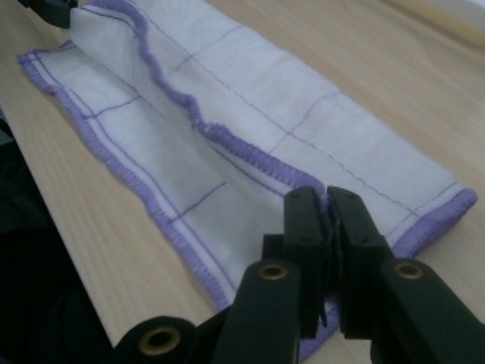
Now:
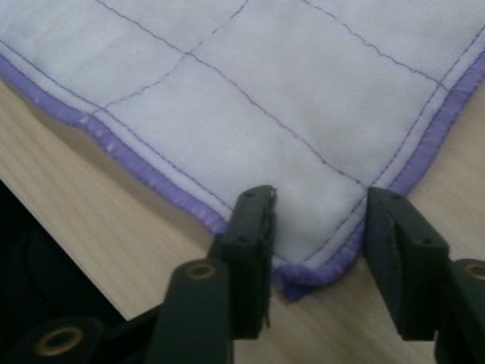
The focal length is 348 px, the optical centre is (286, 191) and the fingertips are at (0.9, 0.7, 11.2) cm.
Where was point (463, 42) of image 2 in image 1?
[432, 192]
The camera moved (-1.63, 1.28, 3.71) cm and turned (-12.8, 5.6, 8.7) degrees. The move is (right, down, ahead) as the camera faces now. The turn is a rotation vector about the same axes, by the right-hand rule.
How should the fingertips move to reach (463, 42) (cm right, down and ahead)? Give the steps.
Match in image 1: (432, 192)
Lens distortion: small
Corrected for the turn = (432, 192) rotated by (12.8, -5.6, -8.7) degrees = (390, 95)
Parallax in x = 390 - 463 = -73 px
Pixels from centre = 390 - 286 = 104 px
Depth = (focal length · move right - pixels from centre · move ahead) / parallax = (348 · (-1.63) - 104 · 3.71) / (-73) = (-567.24 - 385.84) / (-73) = -953.08 / (-73) = 13.1 cm
Right of the camera = (x - centre x) · depth / focal length = (463 - 286) · 13.1 / 348 = 6.7 cm
Down from the camera = (y - centre y) · depth / focal length = (42 - 191) · 13.1 / 348 = -5.6 cm
Offset = (right, down, depth) - fingertips = (6.7, -5.6, 13.1) - (0.9, 0.7, 11.2) = (5.8, -6.3, 1.9) cm
If I closed now, would that point be between the fingertips? no
